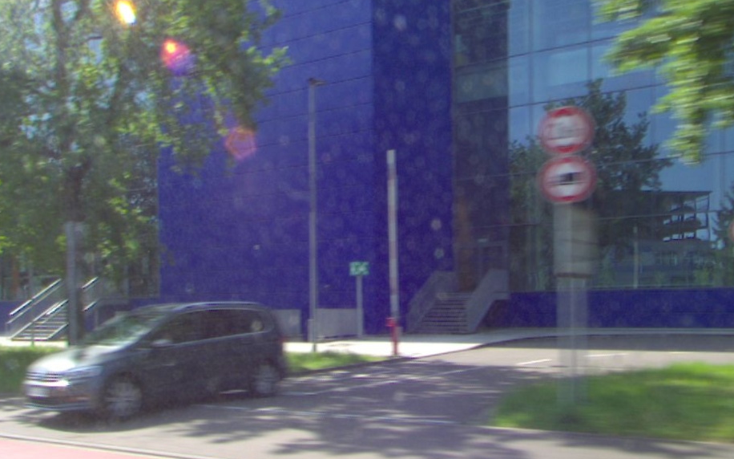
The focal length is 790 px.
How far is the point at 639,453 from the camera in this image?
7964mm

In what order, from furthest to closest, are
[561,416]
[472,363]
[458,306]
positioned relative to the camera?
1. [458,306]
2. [472,363]
3. [561,416]

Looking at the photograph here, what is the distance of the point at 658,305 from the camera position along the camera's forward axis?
3241 centimetres

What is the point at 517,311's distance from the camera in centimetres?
3574

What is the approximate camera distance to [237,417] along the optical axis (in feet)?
36.3

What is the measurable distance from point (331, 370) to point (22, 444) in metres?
10.4

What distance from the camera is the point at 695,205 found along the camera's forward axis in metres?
32.0

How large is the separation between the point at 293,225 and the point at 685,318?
54.9 feet

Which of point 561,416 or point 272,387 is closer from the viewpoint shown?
point 561,416

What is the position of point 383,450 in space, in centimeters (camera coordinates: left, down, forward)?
(-19, 241, 874)

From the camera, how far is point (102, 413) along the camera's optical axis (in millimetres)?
11962

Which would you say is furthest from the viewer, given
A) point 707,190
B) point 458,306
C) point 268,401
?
point 458,306

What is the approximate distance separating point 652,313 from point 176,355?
998 inches

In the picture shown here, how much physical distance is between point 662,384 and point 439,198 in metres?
24.4

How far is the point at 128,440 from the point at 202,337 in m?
2.83

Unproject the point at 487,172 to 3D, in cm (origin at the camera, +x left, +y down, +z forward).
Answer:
(-631, -277, 4149)

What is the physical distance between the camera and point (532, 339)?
29616mm

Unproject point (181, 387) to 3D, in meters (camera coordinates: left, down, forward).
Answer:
(2.88, 2.35, 12.06)

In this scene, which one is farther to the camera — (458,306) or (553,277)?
(553,277)

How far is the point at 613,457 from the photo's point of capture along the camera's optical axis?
7898 mm

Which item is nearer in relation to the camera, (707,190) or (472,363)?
(472,363)

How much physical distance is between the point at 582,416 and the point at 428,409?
2838 mm

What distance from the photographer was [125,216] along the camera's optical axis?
26.6 metres
